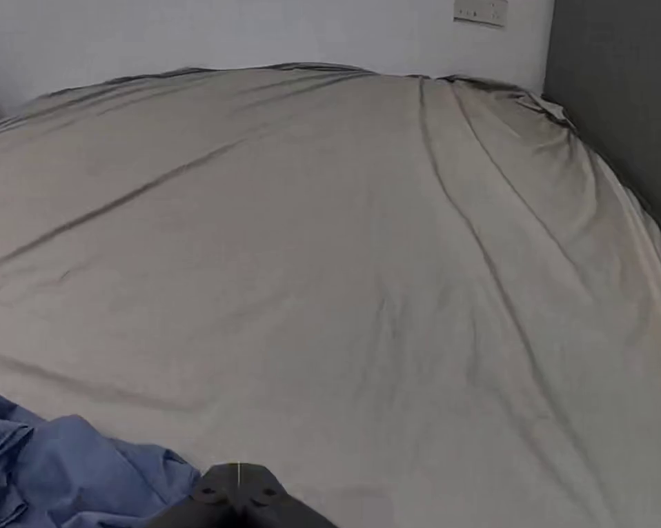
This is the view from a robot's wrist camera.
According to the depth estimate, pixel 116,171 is 665 millimetres from the camera.
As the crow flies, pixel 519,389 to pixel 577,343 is 120 millimetres.
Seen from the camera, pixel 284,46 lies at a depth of 1186 millimetres.
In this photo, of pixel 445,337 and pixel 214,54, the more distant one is pixel 214,54.
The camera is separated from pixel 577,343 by 419 millimetres.
